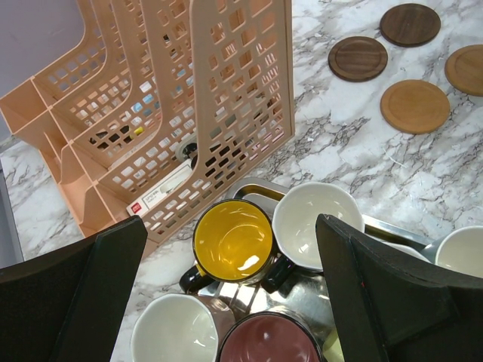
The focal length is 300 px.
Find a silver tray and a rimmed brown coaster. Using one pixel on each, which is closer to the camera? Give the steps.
Silver tray: pixel (303, 294), depth ≈ 35.8 cm
Rimmed brown coaster: pixel (358, 58), depth ≈ 46.5 cm
Compare the depths: 35.8 < 46.5
Closer to the camera: silver tray
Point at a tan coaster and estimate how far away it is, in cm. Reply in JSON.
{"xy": [463, 68], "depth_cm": 42.7}
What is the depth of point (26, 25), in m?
0.434
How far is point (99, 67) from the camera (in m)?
0.503
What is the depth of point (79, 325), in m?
0.090
